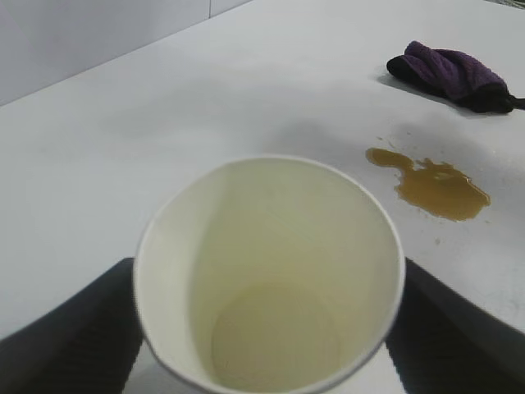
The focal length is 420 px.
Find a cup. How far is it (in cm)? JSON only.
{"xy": [248, 326], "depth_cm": 18.0}
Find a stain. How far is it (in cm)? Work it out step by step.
Position in the image: (440, 189)
Opposite edges: (366, 152), (481, 209)
Apparent size = √((481 - 366)² + (209 - 152)²) = 128 px
Physical size ≈ 8.6 cm
Distance from the camera = focal length · physical size / apparent size = 420 · 8.6 / 128 = 28.2 cm
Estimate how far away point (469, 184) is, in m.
0.298
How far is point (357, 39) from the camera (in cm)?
49.3
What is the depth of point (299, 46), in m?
0.462
